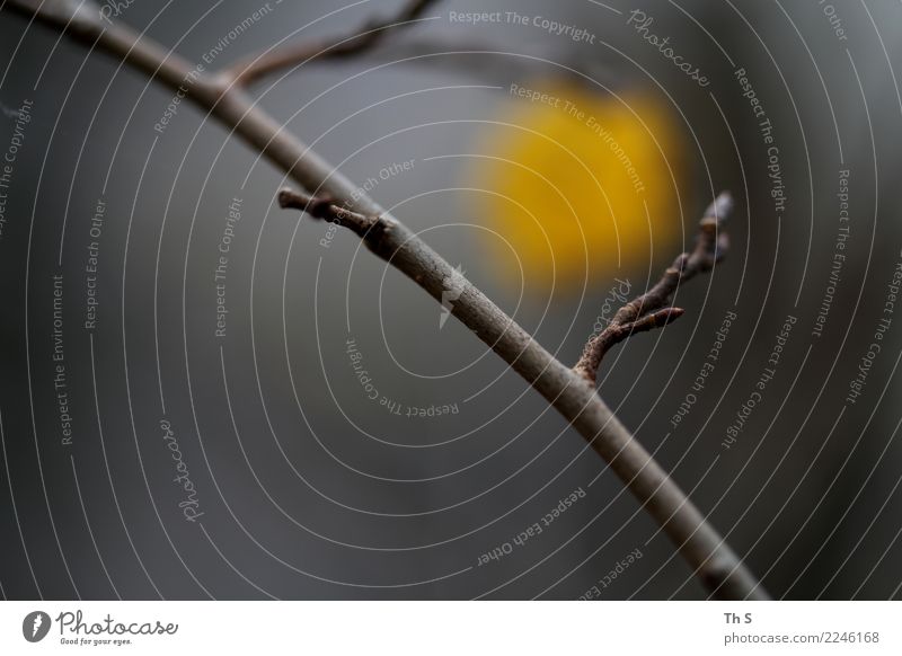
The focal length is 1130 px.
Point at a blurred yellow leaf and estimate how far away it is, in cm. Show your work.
Location: (581, 186)
Edge pixels: (495, 263), (666, 112)
Apparent size = sqrt((666 - 495)**2 + (263 - 112)**2) = 228 px
True size ~ 5.5 cm
Distance from the camera = focal length * true size / apparent size = 1130 * 5.5 / 228 = 27.3 cm
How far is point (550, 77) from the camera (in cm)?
25.8
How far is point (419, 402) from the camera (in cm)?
28.9
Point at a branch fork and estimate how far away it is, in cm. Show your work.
Location: (661, 291)
Edge pixels: (582, 377), (731, 196)
Apparent size = sqrt((731 - 582)**2 + (377 - 196)**2) = 234 px
True size ~ 3.7 cm
Distance from the camera = focal length * true size / apparent size = 1130 * 3.7 / 234 = 17.9 cm
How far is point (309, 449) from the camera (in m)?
0.299
